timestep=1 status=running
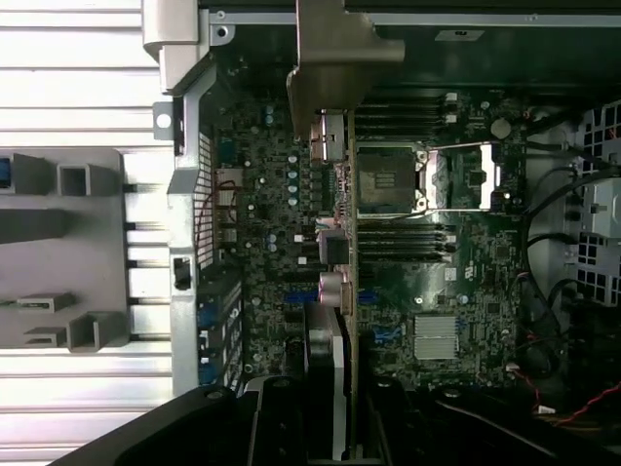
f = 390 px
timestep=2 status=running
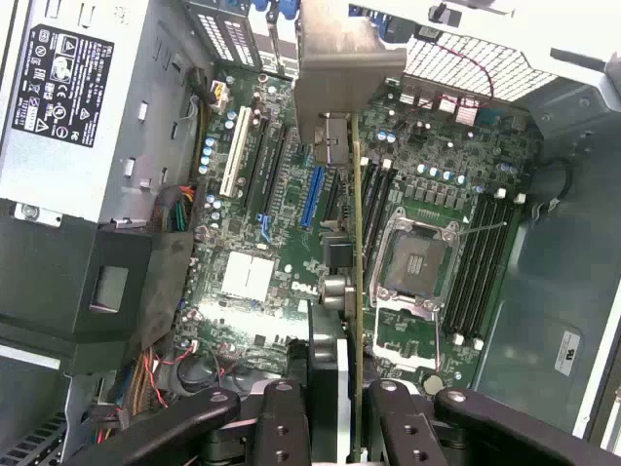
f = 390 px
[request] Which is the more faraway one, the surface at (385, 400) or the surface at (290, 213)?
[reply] the surface at (290, 213)
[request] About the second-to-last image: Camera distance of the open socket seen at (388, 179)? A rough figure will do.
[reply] approx. 38 cm
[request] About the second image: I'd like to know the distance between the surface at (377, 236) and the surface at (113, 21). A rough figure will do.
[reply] approx. 27 cm
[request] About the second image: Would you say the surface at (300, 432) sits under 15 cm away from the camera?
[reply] yep
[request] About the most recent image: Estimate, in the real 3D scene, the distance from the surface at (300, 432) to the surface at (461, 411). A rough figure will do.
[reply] approx. 4 cm
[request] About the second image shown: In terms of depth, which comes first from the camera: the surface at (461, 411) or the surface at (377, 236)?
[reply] the surface at (461, 411)
